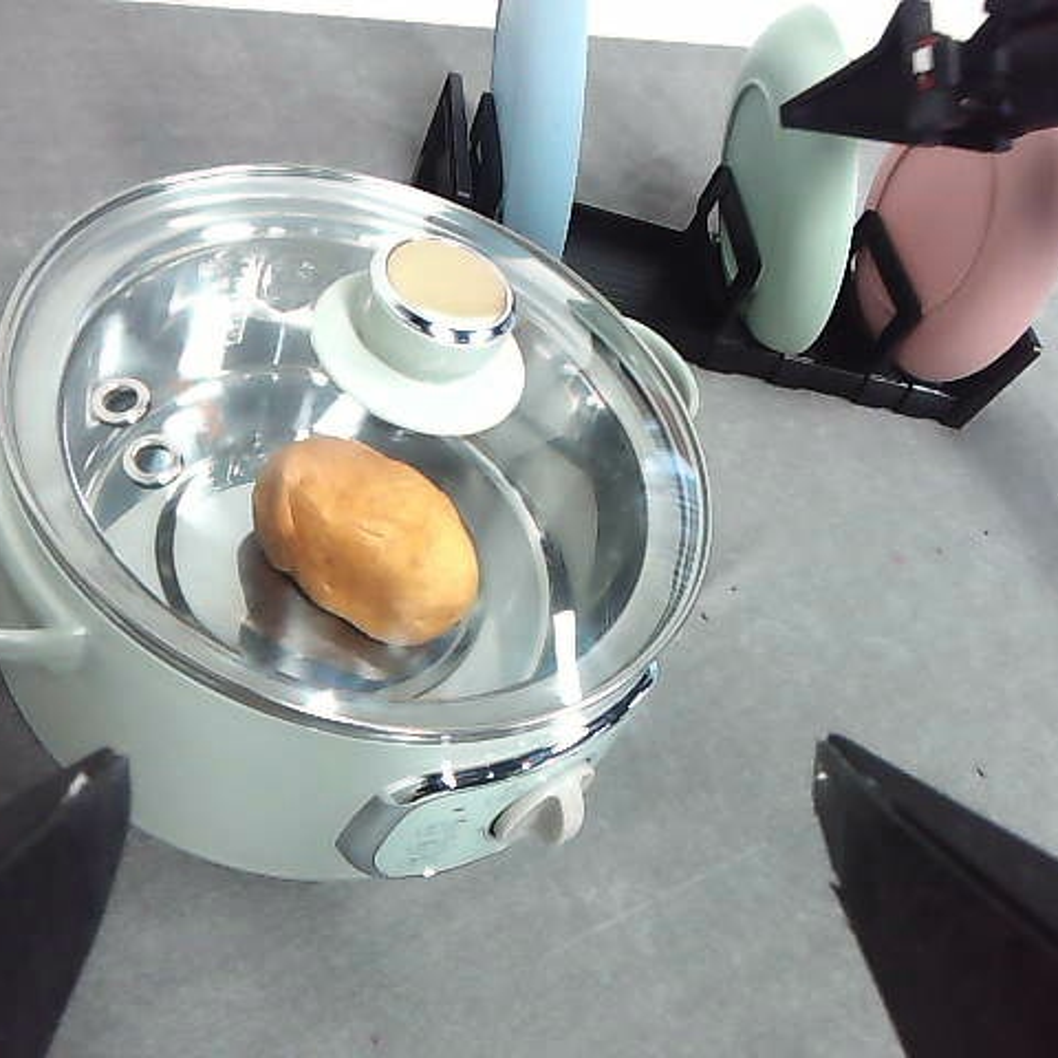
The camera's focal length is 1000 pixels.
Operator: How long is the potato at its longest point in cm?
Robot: At its longest, the potato measures roughly 9.1 cm.
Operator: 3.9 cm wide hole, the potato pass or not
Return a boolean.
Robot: false
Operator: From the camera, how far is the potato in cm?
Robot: The camera sees the potato at a depth of 35.5 cm.
